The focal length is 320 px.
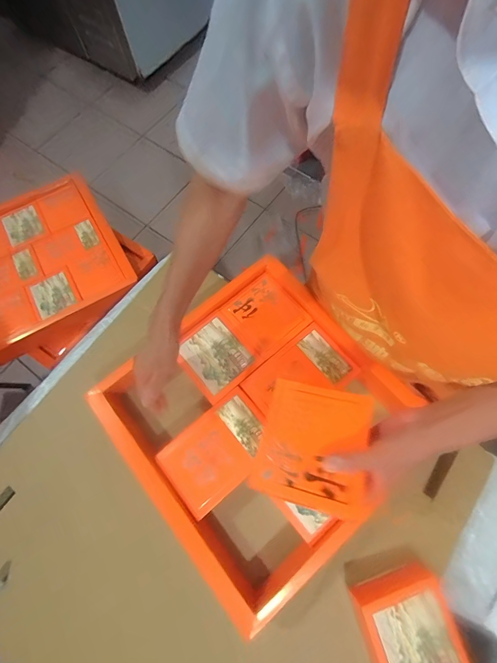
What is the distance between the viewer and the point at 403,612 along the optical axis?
0.418 m

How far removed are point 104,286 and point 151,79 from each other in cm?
173.7

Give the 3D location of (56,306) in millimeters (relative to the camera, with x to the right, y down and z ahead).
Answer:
(-465, -59, 770)

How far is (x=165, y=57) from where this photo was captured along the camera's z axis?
1849 mm

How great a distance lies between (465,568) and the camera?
52.4 centimetres

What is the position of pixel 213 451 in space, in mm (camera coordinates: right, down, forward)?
(-54, 184, 486)

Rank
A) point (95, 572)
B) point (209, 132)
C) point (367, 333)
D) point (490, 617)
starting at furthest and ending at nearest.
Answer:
point (490, 617) > point (95, 572) > point (367, 333) > point (209, 132)

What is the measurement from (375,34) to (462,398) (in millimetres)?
304

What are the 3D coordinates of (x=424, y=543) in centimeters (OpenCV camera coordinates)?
(26.7, 32.3, 48.2)

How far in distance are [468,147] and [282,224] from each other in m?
1.411

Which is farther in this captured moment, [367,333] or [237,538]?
[237,538]

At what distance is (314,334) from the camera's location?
54.2 centimetres

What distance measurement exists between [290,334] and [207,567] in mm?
357

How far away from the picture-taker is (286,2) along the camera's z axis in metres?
0.152

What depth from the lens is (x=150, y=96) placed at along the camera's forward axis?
6.071ft

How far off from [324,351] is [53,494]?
49.1 cm

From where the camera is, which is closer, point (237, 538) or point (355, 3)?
point (355, 3)

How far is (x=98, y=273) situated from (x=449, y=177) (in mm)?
801

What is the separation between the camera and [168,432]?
542mm

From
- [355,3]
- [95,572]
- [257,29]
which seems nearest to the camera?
[355,3]

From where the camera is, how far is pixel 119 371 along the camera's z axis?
50.6 centimetres

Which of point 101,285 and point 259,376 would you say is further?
point 101,285

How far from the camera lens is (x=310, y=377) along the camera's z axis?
51.9cm
